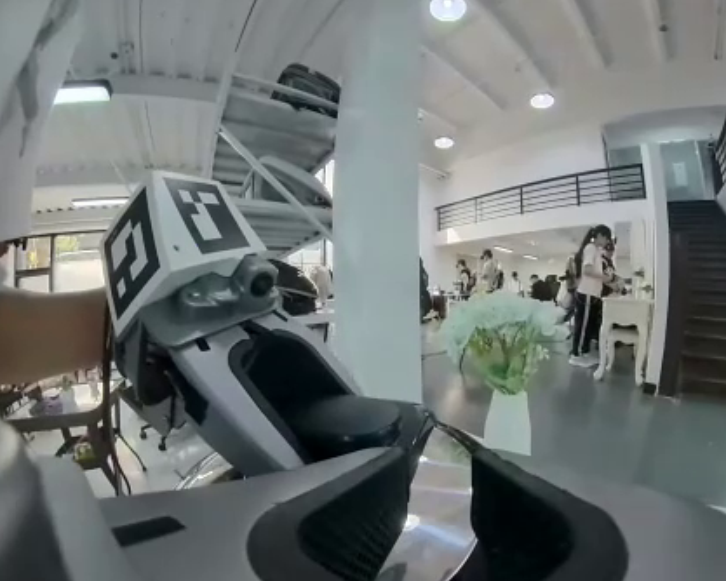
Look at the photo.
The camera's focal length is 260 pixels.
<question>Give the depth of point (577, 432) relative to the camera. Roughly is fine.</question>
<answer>Relative to the camera, point (577, 432) sits at a depth of 1.11 m.</answer>
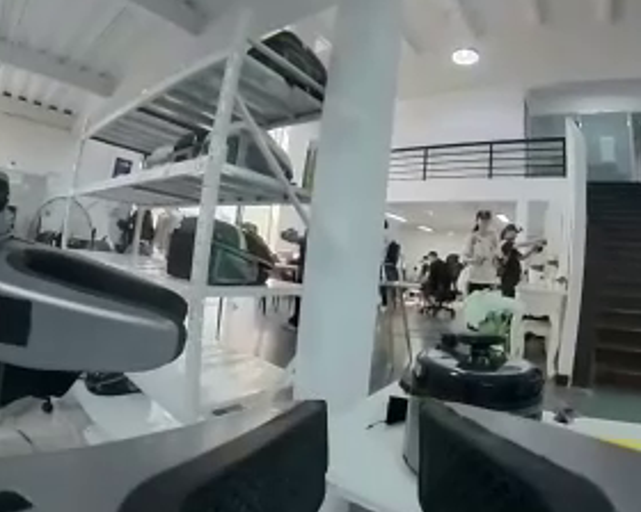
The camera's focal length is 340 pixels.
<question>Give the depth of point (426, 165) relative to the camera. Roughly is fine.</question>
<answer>Relative to the camera, point (426, 165) sits at a depth of 7.37 m.</answer>
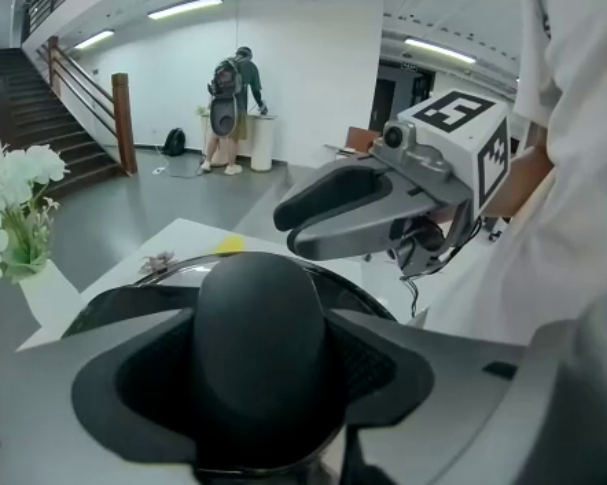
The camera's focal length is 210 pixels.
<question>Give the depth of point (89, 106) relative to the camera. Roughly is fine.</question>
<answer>Relative to the camera, point (89, 106) sits at a depth of 1.47 m.</answer>
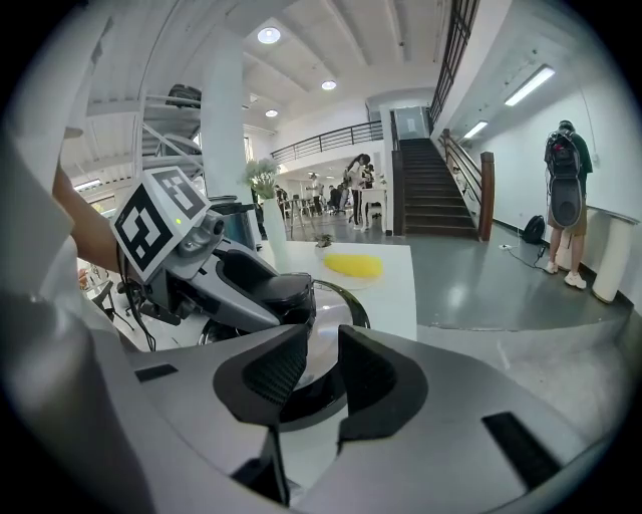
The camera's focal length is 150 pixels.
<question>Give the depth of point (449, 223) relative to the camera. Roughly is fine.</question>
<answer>Relative to the camera, point (449, 223) sits at a depth of 2.04 m.</answer>
